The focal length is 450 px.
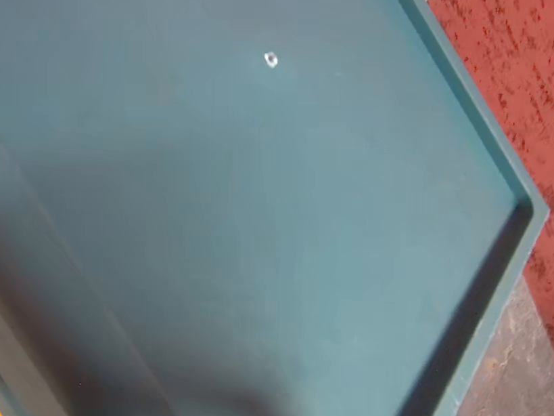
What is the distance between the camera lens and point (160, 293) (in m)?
0.092

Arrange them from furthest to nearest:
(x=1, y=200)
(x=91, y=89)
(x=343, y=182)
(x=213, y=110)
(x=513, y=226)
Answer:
(x=513, y=226) > (x=343, y=182) > (x=213, y=110) > (x=91, y=89) > (x=1, y=200)

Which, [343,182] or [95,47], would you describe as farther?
[343,182]

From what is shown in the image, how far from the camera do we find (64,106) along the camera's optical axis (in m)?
0.090

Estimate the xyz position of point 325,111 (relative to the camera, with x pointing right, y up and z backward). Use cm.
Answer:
(1.3, 2.7, -14.5)

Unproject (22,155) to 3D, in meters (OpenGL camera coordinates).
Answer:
(-0.050, 0.010, -0.082)

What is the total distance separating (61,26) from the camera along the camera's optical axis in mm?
95

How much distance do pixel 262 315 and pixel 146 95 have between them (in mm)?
55

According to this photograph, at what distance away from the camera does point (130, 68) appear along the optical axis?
104 millimetres

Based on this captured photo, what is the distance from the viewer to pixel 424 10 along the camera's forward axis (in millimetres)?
193

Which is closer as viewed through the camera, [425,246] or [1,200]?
[1,200]

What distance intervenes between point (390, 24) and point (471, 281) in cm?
9.1

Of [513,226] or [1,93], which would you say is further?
[513,226]

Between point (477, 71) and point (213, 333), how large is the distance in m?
0.731

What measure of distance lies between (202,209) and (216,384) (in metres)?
0.036

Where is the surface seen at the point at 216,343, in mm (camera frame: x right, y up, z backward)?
(-14, -27, -97)

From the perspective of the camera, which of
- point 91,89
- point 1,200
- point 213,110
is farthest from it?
point 213,110

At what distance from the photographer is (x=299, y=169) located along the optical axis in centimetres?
13.1

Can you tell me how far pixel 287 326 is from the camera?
0.111m

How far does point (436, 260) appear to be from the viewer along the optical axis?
15.8 cm

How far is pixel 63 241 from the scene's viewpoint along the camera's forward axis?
81 millimetres
